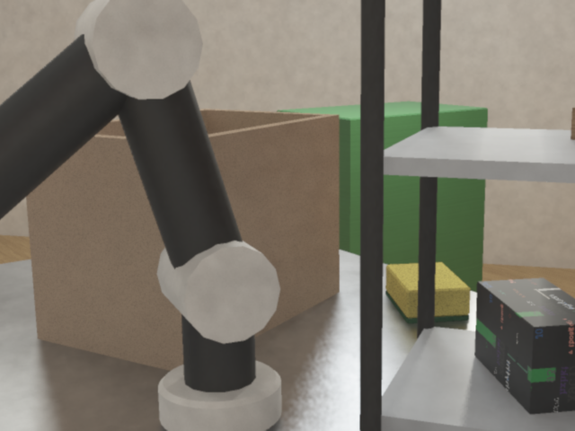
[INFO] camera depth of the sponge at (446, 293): 92.7 centimeters
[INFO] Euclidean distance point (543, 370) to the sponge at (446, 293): 26.7 centimeters
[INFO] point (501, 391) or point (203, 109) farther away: Point (203, 109)
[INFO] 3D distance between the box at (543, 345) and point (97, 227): 43.1 centimeters
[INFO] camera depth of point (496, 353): 73.8 centimeters
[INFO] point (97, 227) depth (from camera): 83.0 centimeters
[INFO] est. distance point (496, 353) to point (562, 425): 10.1 centimeters
